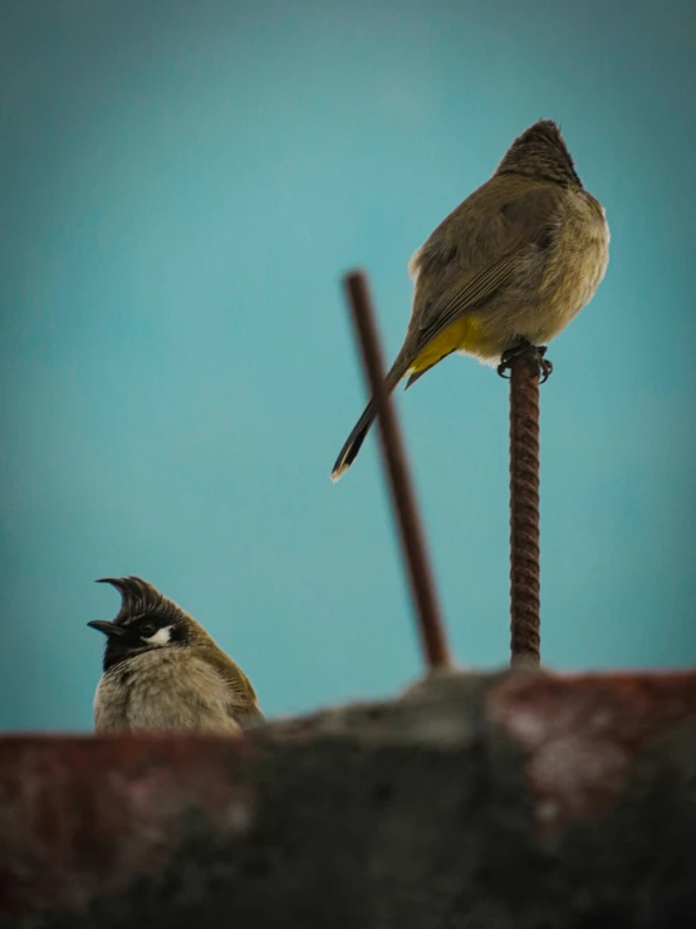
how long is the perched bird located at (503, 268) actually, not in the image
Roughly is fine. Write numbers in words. Nineteen centimetres
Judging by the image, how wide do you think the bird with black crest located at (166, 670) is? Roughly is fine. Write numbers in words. Six centimetres
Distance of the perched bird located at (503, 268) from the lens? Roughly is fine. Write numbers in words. Ninety-six centimetres
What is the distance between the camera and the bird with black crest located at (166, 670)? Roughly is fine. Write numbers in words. Seventy-eight centimetres
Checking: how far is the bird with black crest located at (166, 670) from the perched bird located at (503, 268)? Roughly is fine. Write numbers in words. Twenty-nine centimetres
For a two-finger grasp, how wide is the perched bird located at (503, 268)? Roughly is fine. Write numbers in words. Eight centimetres
